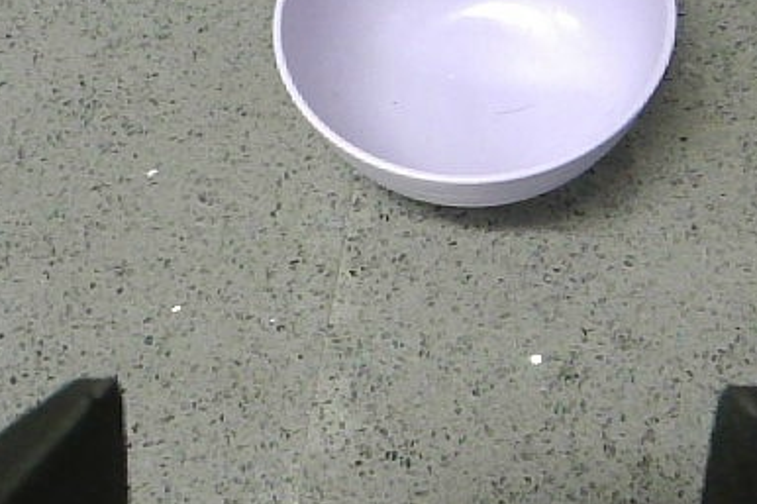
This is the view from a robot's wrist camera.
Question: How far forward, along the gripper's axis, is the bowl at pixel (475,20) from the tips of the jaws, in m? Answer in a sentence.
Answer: Counting only the direction the gripper points, the bowl at pixel (475,20) is ahead of the jaw tips by 0.273 m.

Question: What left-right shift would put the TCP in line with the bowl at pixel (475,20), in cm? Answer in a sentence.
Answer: The arm's lateral step to align the jaws with the bowl at pixel (475,20) is 2.4 cm right.

